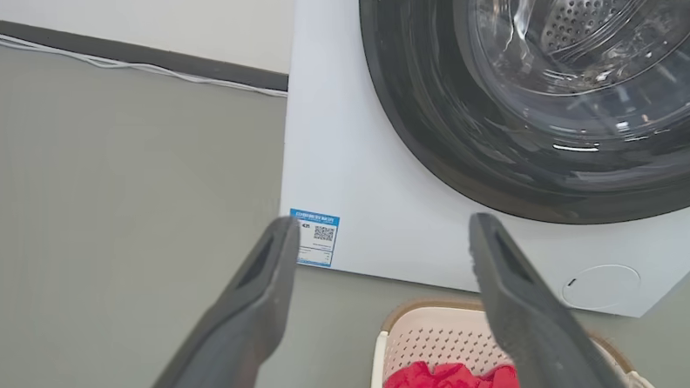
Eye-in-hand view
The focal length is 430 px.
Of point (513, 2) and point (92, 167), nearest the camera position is point (513, 2).
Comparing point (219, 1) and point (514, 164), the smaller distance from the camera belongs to point (514, 164).
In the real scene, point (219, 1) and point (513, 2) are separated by 68.5 centimeters, point to point.
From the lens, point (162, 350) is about 56.4 centimeters away.
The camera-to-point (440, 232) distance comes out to 57.1 centimeters.
